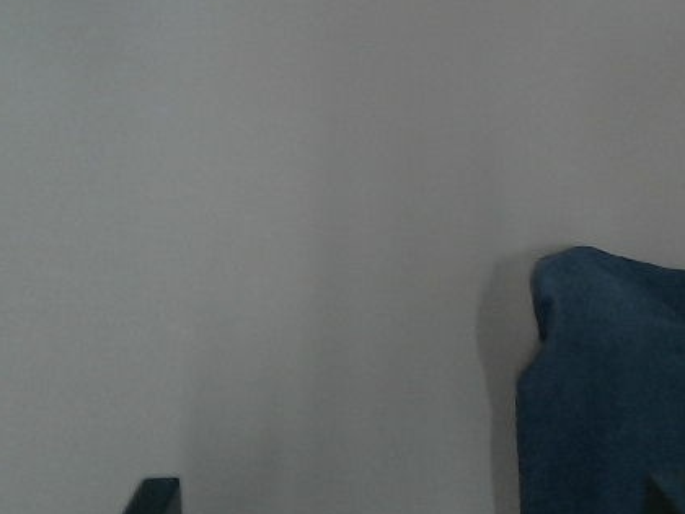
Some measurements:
### Depth to point (x=268, y=146), please.
roughly 33.9cm

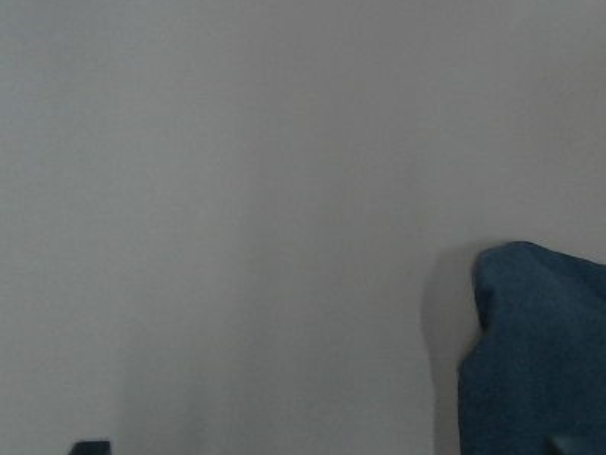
### Depth to point (x=391, y=182), please.
roughly 36.7cm

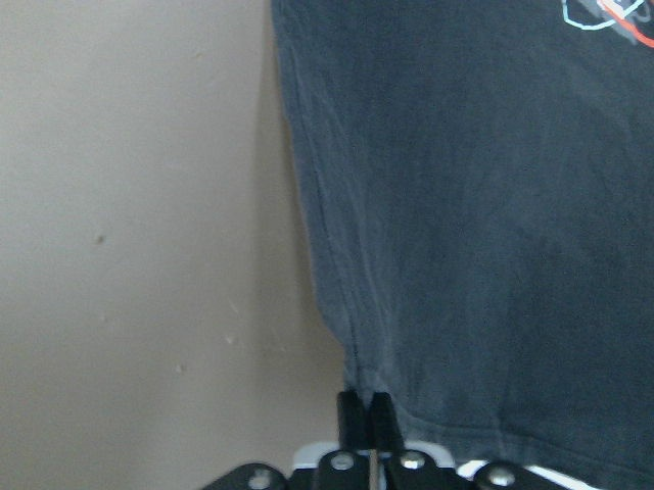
### Depth to point (x=275, y=107), please.
roughly 29.3cm

